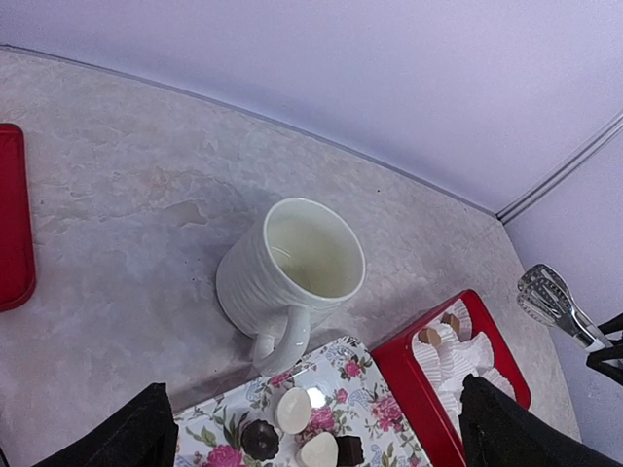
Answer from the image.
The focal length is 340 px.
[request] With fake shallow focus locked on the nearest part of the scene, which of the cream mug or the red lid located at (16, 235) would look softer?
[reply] The cream mug.
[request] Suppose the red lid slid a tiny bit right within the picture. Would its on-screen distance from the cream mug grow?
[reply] No.
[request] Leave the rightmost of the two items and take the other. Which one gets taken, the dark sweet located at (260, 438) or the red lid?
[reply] The red lid.
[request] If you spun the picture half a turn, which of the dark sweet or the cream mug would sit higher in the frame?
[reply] The dark sweet.
